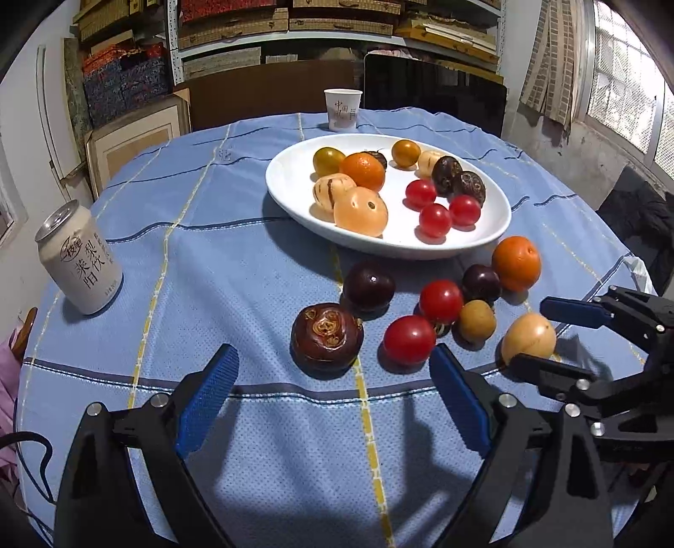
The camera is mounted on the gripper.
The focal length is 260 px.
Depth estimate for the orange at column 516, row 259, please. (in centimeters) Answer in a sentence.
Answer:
The orange at column 516, row 259 is at a depth of 16.5 centimeters.
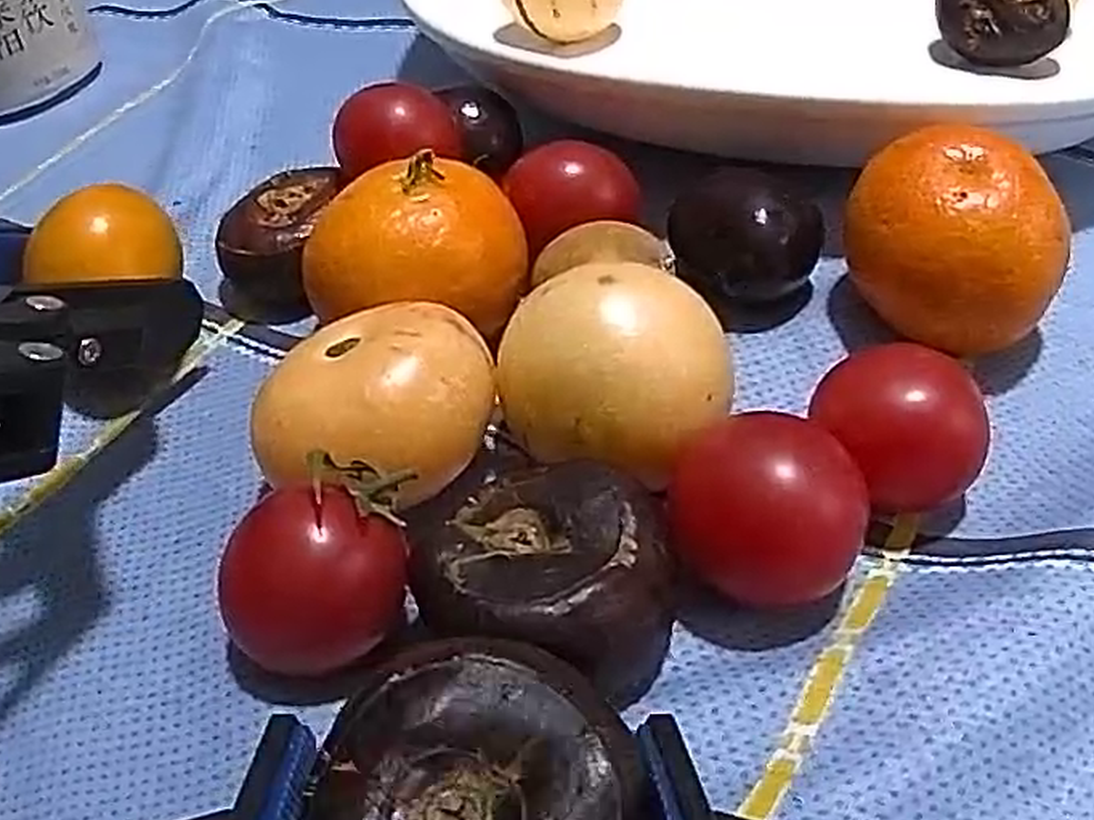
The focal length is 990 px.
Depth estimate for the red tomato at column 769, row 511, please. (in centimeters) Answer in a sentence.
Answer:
The red tomato at column 769, row 511 is at a depth of 13.9 centimeters.
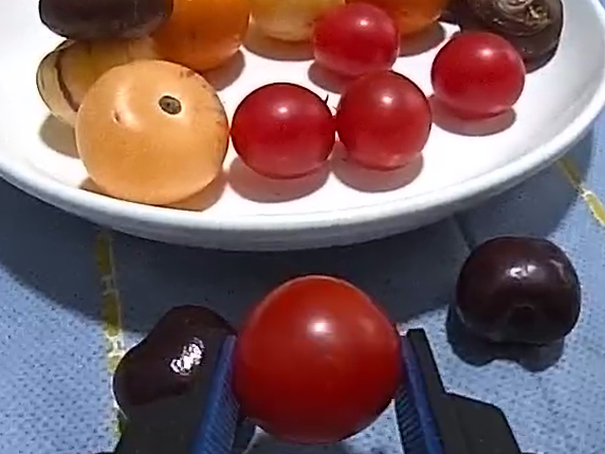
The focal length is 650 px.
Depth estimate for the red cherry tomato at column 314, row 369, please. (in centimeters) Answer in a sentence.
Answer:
The red cherry tomato at column 314, row 369 is at a depth of 10.4 centimeters.
